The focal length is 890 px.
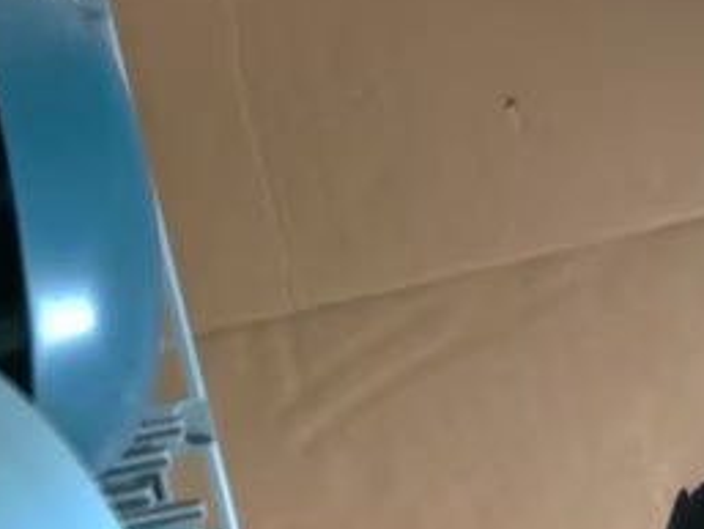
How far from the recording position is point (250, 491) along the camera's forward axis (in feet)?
2.338

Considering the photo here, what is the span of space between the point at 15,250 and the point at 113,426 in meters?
0.069

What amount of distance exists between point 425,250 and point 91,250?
46.6 centimetres

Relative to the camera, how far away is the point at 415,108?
68.6cm

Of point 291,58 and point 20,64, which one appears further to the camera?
point 291,58

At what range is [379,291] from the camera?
69.9 cm

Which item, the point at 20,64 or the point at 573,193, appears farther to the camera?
the point at 573,193

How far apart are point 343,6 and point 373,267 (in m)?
0.202

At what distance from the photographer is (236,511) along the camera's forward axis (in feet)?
2.342

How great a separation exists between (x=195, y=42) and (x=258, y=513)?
1.234ft

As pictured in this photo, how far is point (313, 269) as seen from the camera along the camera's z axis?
69.7 cm

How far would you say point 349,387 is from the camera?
0.706m

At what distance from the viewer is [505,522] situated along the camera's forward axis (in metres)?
0.722

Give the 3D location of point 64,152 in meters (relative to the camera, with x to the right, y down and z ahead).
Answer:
(-0.081, -0.031, 0.241)

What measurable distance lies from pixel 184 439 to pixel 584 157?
14.24 inches

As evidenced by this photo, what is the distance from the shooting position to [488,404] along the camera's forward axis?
27.94 inches

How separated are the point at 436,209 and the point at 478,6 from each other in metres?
0.157

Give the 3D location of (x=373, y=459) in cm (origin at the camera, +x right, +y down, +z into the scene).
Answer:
(1.5, 15.1, 71.3)

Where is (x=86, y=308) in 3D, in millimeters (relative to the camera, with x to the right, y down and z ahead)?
(-75, 12, 245)

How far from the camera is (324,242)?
2.280 feet
